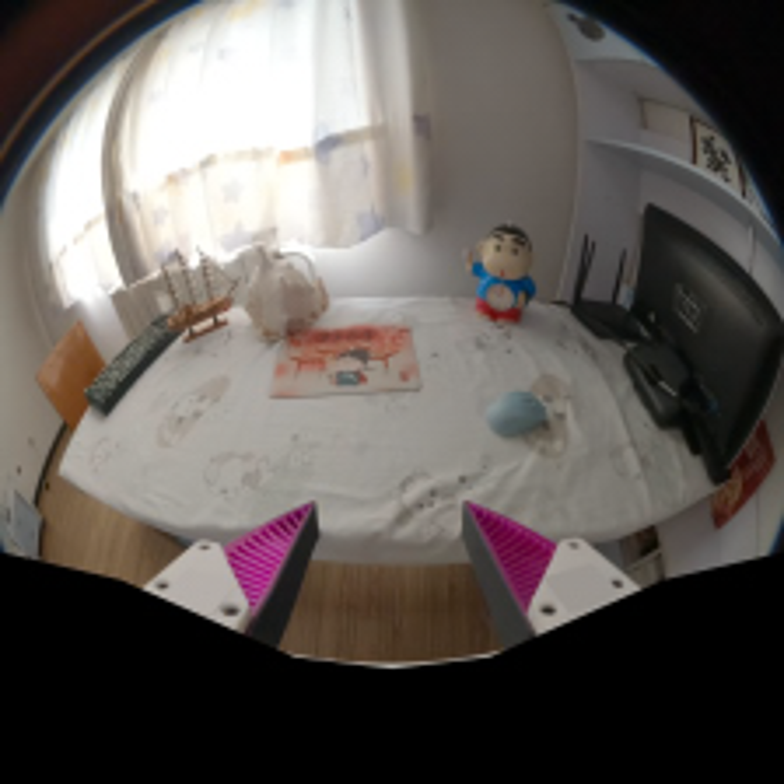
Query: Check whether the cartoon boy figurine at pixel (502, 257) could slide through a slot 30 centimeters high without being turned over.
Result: Yes
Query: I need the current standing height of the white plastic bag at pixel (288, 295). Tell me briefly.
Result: It's 15.6 centimeters tall.
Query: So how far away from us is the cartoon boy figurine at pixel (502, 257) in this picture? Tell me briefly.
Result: 53.9 centimeters, roughly.
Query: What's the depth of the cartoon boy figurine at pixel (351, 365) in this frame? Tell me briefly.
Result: 55.5 centimeters or so.
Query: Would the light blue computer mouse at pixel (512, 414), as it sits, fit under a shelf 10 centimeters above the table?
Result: Yes
